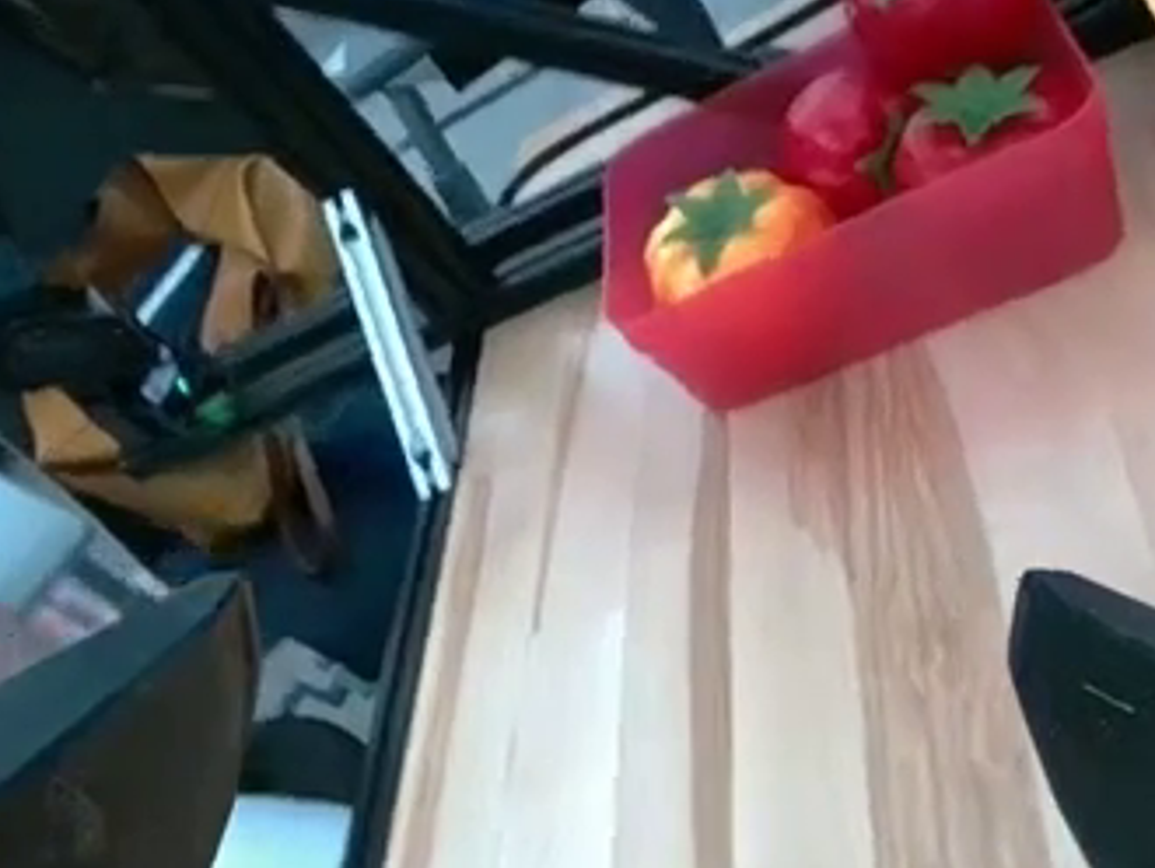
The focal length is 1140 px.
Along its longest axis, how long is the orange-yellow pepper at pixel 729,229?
~6.6 cm.
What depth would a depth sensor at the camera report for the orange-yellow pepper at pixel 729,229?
~43.3 cm.
